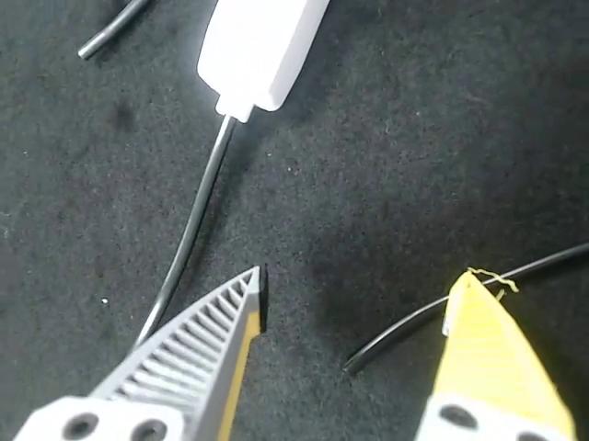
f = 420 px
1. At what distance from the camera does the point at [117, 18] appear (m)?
0.173 m.
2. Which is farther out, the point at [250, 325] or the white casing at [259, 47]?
The white casing at [259, 47].
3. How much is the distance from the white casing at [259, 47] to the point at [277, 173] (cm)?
It's about 4.1 cm.
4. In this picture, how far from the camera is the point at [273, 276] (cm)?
Its depth is about 14.3 cm.
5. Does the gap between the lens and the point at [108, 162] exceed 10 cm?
yep
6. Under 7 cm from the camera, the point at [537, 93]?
nope
